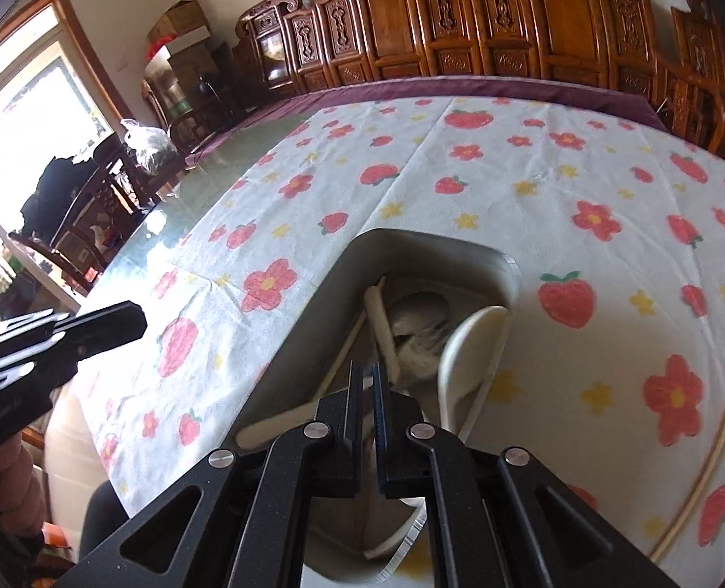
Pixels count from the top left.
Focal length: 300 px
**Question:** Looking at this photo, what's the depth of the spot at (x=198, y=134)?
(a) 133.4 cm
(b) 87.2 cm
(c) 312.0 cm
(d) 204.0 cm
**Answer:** (a) 133.4 cm

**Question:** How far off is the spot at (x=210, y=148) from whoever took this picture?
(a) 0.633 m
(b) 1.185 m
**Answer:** (b) 1.185 m

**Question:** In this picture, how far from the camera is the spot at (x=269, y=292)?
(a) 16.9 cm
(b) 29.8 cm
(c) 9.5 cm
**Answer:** (b) 29.8 cm

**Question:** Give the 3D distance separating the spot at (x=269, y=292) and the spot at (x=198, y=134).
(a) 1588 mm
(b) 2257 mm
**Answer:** (a) 1588 mm

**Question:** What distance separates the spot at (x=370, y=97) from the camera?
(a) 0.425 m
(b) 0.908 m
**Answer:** (b) 0.908 m

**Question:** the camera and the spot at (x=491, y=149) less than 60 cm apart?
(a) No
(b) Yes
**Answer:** (b) Yes

